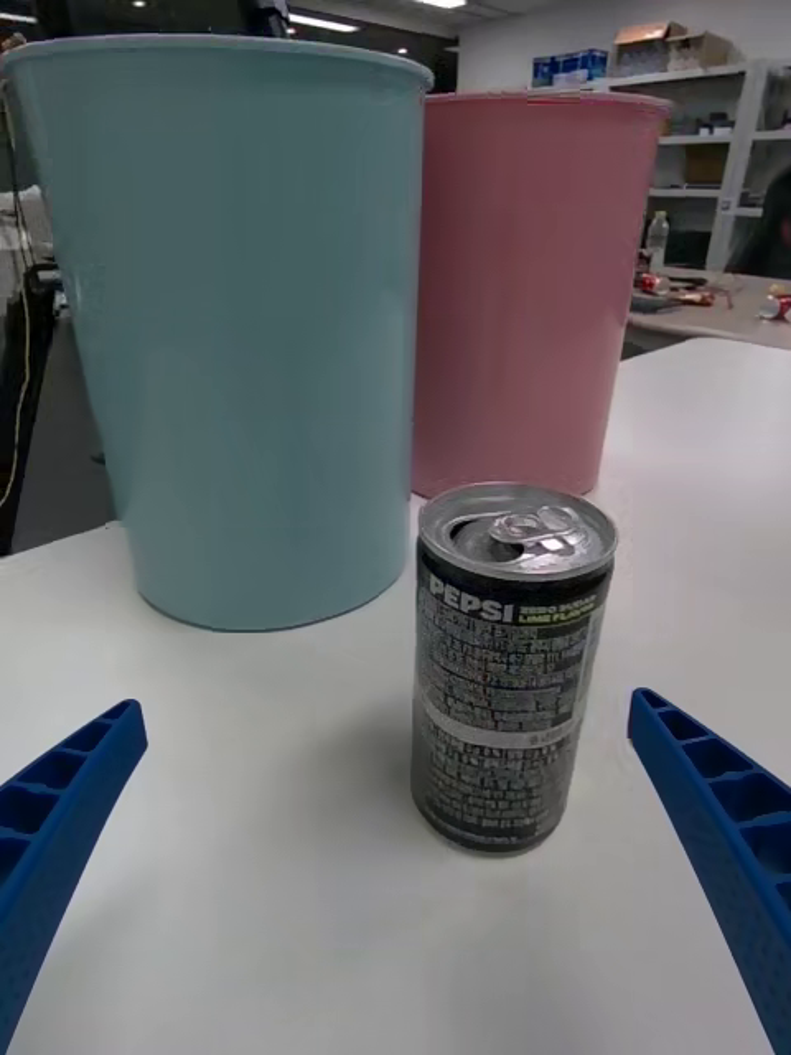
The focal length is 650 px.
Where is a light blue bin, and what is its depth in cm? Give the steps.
Position in the image: (231, 314)
Edge pixels: (188, 624), (219, 34)
Size in pixels = √((219 - 188)² + (624 - 34)²) = 591 px
True size ≈ 22.7 cm
Depth = focal length · true size / size in pixels = 650 · 22.7 / 591 = 25.0 cm
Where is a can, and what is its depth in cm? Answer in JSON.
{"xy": [513, 663], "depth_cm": 16.2}
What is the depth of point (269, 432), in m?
0.254
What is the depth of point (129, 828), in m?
0.206
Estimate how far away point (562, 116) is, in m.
0.301
